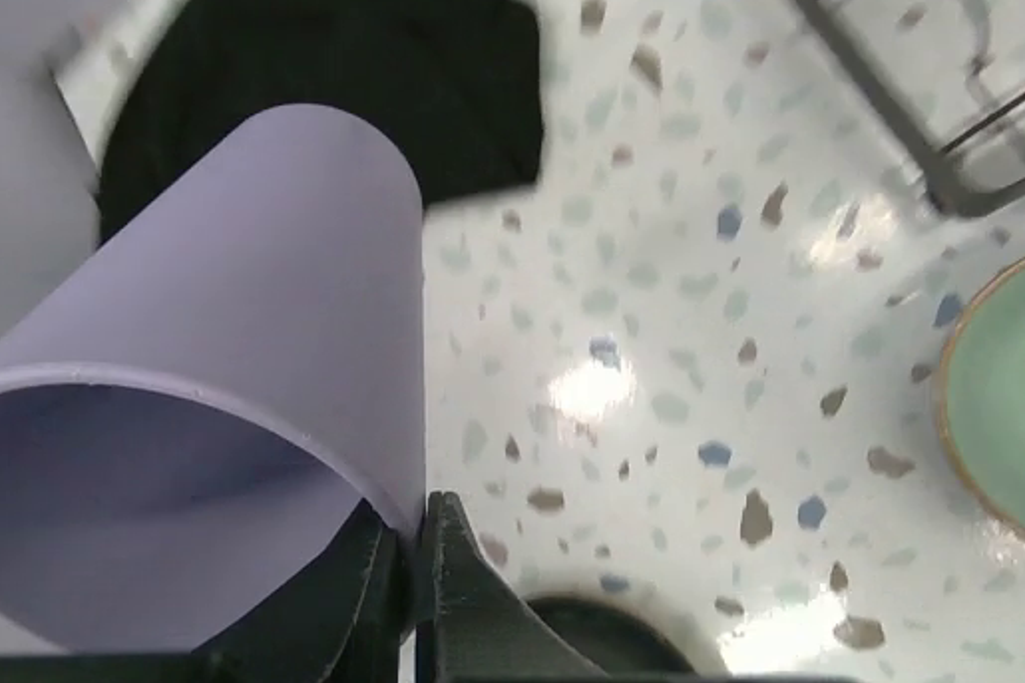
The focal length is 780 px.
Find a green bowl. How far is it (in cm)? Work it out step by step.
Location: (1010, 379)
Edge pixels: (1010, 267), (1010, 526)
Apparent size = 526 − 267 = 259 px
True size ≈ 9.5 cm
Distance = focal length × true size / apparent size = 780 × 9.5 / 259 = 28.6 cm
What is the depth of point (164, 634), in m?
0.15
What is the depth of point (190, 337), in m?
0.11
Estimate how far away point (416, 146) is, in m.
0.43
